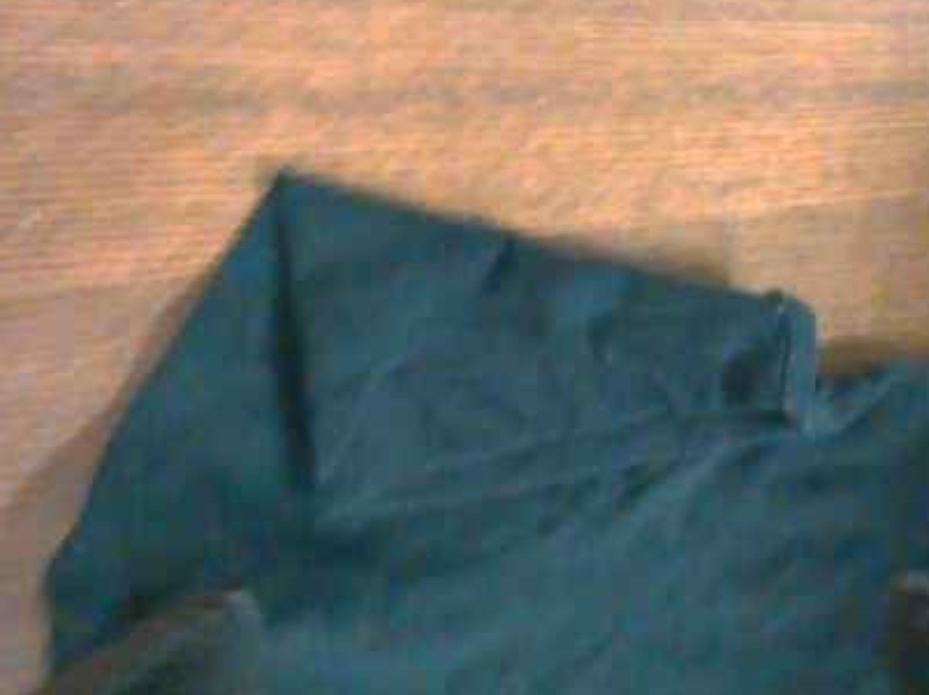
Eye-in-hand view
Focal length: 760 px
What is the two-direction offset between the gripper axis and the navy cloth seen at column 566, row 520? 0.1 in to the left, then 2.3 in down.
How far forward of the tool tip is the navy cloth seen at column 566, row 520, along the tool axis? 3.5 in.
